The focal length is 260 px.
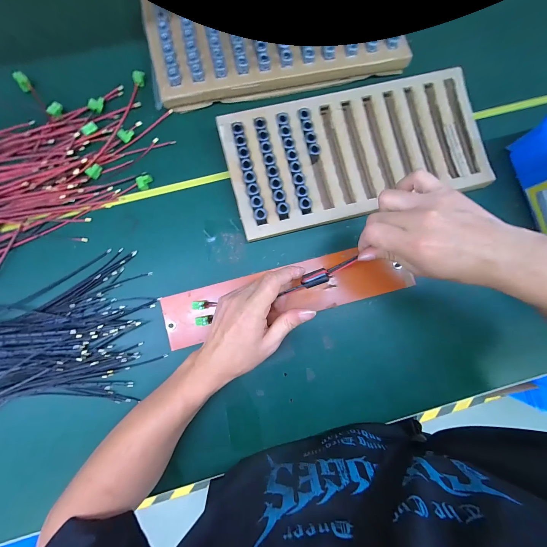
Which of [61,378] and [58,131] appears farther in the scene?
[58,131]

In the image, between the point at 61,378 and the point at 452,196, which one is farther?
the point at 61,378

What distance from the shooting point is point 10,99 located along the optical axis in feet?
1.21

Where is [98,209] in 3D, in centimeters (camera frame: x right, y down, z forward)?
(-24.6, -9.0, 36.1)

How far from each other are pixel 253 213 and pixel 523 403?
1.15 m

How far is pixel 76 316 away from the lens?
1.118 ft

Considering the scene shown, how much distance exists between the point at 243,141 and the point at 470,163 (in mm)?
327

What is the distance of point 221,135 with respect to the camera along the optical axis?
1.147ft

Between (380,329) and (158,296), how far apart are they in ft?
1.06

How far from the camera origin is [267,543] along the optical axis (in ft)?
0.64

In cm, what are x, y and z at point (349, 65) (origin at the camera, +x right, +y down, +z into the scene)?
(11.0, -30.3, 37.4)

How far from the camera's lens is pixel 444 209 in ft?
0.78

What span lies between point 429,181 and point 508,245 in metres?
0.09

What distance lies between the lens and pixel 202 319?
33.2cm

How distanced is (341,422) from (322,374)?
0.07 m

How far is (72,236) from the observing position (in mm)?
357

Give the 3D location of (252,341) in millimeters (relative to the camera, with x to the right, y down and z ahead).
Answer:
(-23, 72, 273)

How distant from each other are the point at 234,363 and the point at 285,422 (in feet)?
0.46

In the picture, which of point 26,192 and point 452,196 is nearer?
point 452,196

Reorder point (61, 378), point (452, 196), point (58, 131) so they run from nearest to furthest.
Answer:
point (452, 196) < point (61, 378) < point (58, 131)

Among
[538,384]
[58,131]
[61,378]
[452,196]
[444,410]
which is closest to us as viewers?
[452,196]

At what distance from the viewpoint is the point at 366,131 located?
364 millimetres

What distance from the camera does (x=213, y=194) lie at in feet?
1.20
